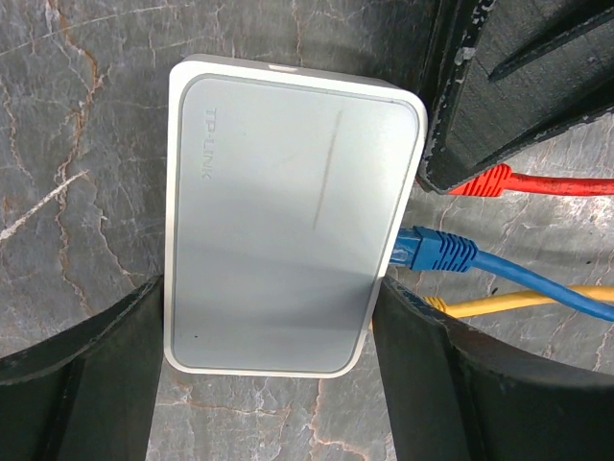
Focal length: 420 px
Input: Because of the blue plug, which side of the frame is the safe lane, right or left?
1: left
2: right
Output: 1
Input: If this photo were mirrored side-to-side, on which side of centre would the blue plug be: right or left?
1: left
2: right
Output: 1
